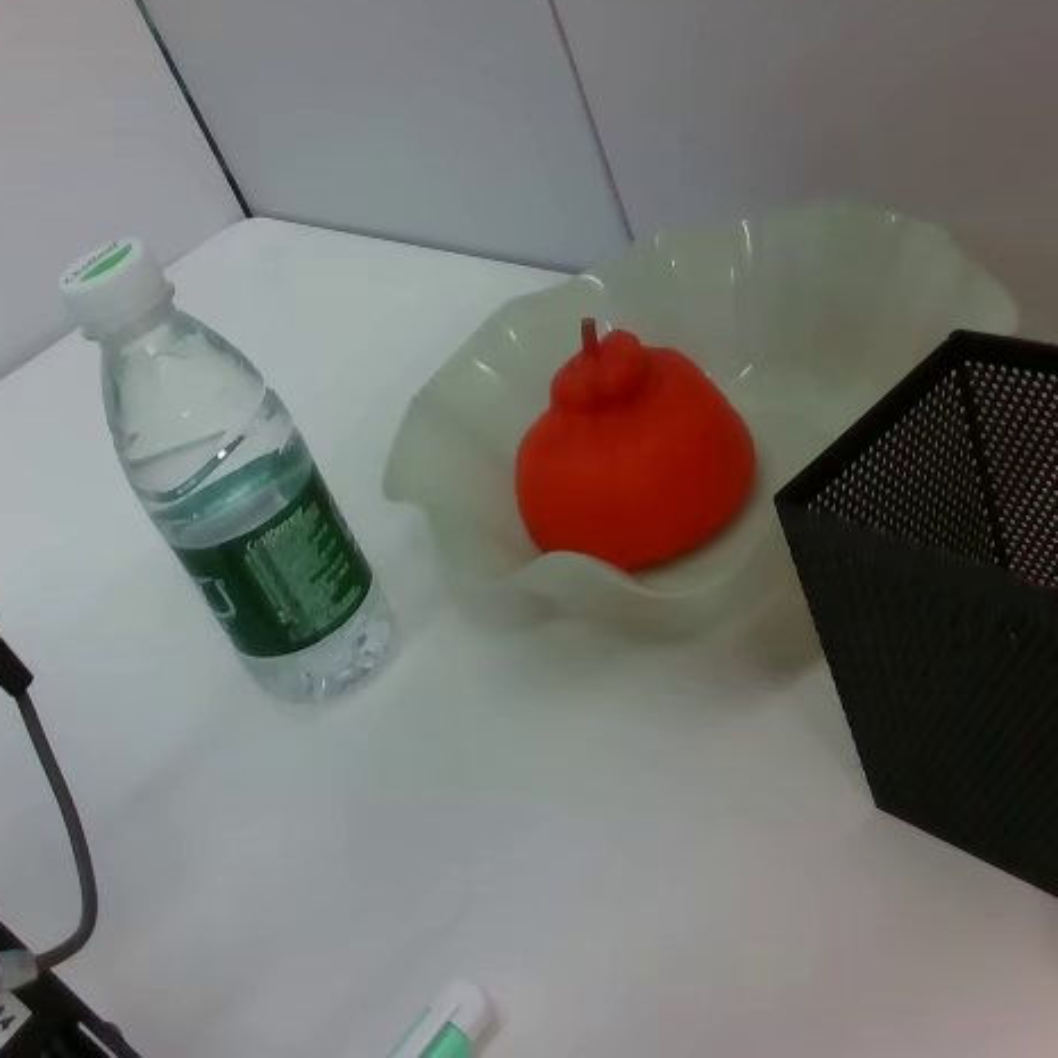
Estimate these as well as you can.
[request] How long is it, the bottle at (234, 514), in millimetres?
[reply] 176 millimetres.
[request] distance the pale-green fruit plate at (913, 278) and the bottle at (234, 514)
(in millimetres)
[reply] 247 millimetres.
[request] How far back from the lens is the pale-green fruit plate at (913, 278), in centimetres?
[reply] 47.8 centimetres.
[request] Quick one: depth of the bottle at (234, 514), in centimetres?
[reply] 45.3 centimetres.
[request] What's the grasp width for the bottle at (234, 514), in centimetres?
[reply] 5.6 centimetres.
